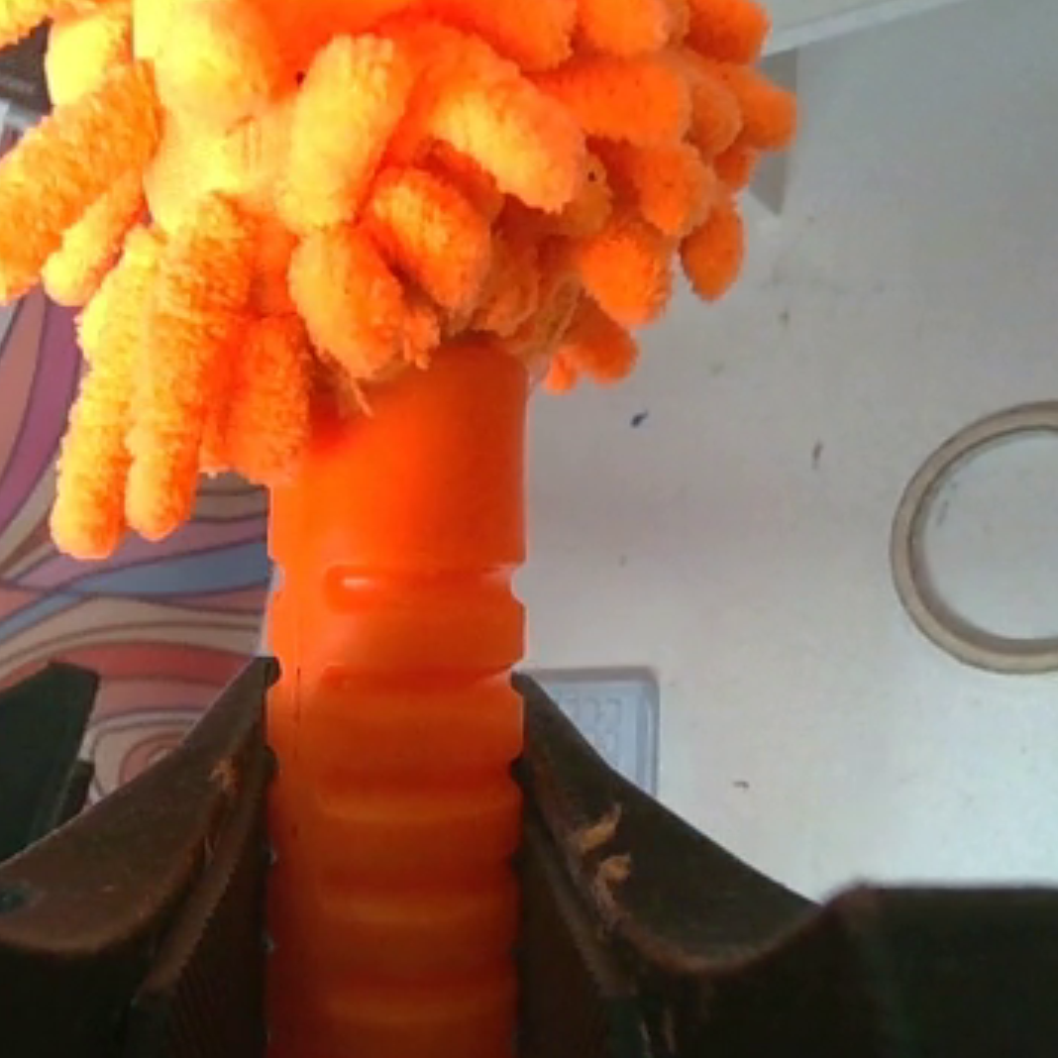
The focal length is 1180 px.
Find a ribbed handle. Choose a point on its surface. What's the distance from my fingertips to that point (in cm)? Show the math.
Where the fingertips would meet: pixel (400, 693), depth ≈ 14.9 cm
Ribbed handle: pixel (399, 521), depth ≈ 10.3 cm
Ahead = object depth − fingertip depth = 10.3 − 14.9 = -4.6 cm
Right of the fingertips ≈ 0.0 cm
Down from the fingertips ≈ -2.0 cm
Total distance = √(ahead² + right² + down²) = √((-4.6)² + 0.0² + (-2.0)²) = 5.0 cm
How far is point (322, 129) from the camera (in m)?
0.09
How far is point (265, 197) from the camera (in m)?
0.09
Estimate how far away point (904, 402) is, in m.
0.45
